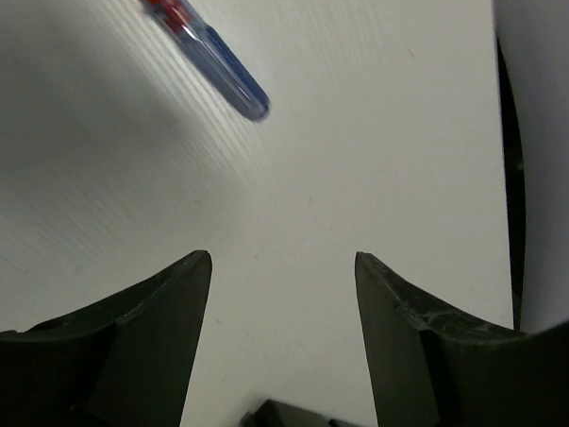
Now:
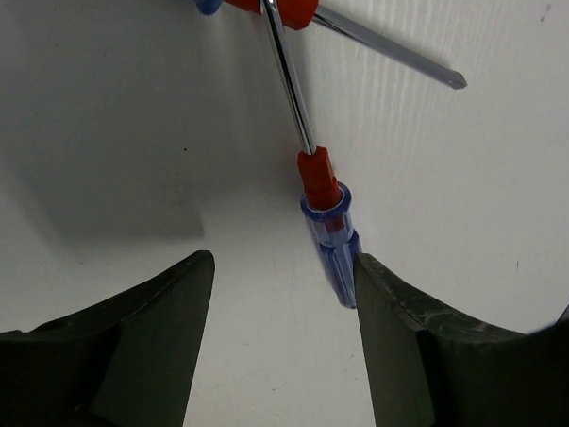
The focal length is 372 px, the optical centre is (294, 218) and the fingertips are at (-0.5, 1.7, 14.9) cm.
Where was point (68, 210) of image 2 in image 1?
out of view
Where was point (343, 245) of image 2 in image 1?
[202, 40]
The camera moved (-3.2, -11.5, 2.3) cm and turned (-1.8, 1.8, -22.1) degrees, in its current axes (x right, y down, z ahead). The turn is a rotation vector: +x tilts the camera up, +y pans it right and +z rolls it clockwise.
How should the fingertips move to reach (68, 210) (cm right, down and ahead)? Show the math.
Match in image 1: out of view, so can't triangulate
Estimated depth ≈ 13.7 cm
Right of the camera ≈ -8.5 cm
Down from the camera ≈ -0.3 cm
From the fingertips = (right, down, depth) - fingertips = (-8.5, -0.3, 13.7) - (-0.5, 1.7, 14.9) = (-8.0, -2.0, -1.2) cm
Between the fingers? no
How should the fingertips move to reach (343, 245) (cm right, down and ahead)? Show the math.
Match in image 1: (202, 40)
Lens distortion: small
Without the rotation = (202, 40) rotated by (1.8, -1.8, 22.1) degrees = (266, 0)
Shift in y = 0 - 245 = -245 px
Pixels from centre = 0 - 218 = -218 px
Depth = (focal length × move down - pixels from centre × move ahead) / shift = (372 × (-11.5) - (-218) × 2.3) / (-245) = (-4278 - (-501.4)) / (-245) = -3776.6 / (-245) = 15.4 cm
Right of the camera = (x - centre x) × depth / focal length = (343 - 294) × 15.4 / 372 = 2.0 cm
Down from the camera = (y - centre y) × depth / focal length = (245 - 218) × 15.4 / 372 = 1.1 cm
From the fingertips = (right, down, depth) - fingertips = (2.0, 1.1, 15.4) - (-0.5, 1.7, 14.9) = (2.5, -0.6, 0.5) cm
Between the fingers? maybe
